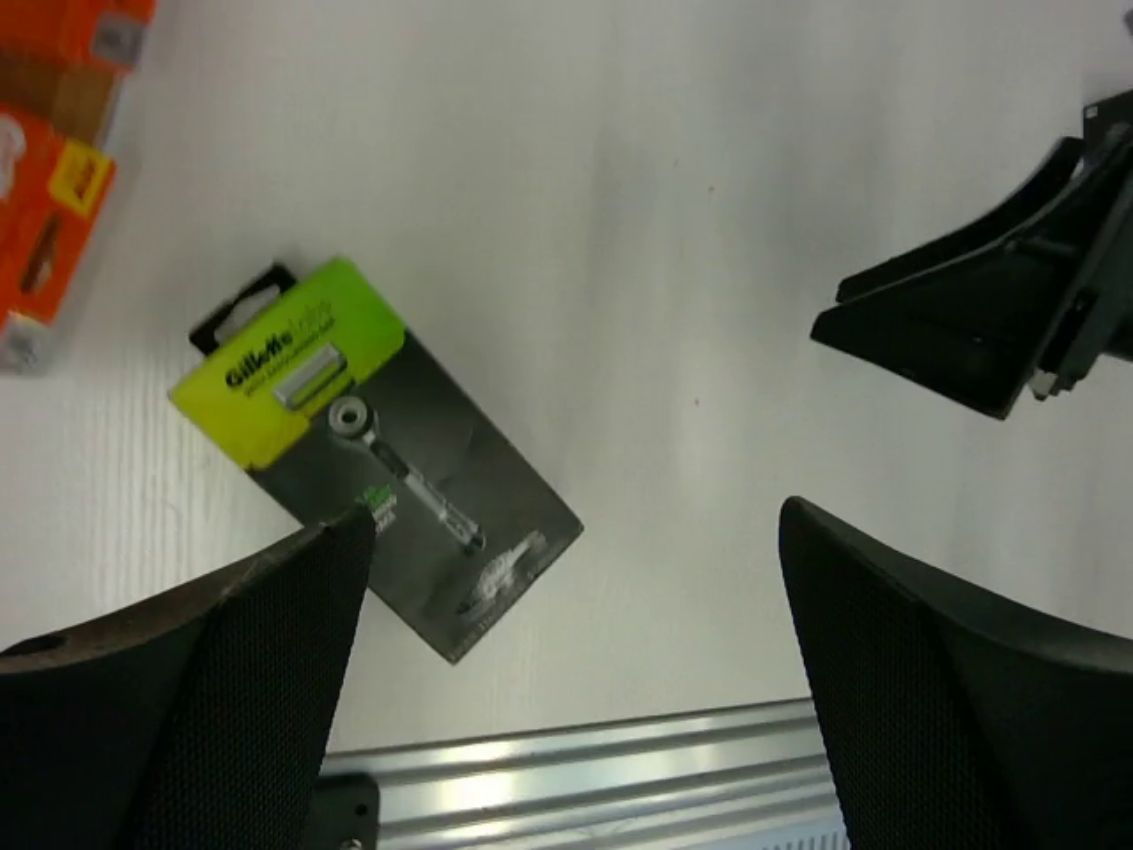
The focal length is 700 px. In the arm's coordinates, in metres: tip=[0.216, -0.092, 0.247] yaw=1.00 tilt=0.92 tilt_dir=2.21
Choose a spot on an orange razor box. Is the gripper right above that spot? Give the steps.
Orange razor box: pixel (68, 30)
Spot straight below the gripper: (407, 454)
Error right in the picture ≈ -0.129 m
Error up in the picture ≈ 0.175 m
Picture right, in the arm's axes = (cos(yaw), sin(yaw)) = (cos(1.00), sin(1.00)) = (0.540, 0.841)
Picture up, in the arm's axes = (-sin(yaw), cos(yaw)) = (-0.841, 0.540)
Move = error right × picture right + error up × picture up = -0.129 × (0.540, 0.841) + 0.175 × (-0.841, 0.540) = (-0.217, -0.014) m
Target = tip + move = (0.216, -0.092) + (-0.217, -0.014) = (-0.001, -0.106) m
Length of the move = √((-0.217)² + (-0.014)²) = 0.217 m
Lined up (within 0.02 m)? 0.217 ≥ 0.02, so no
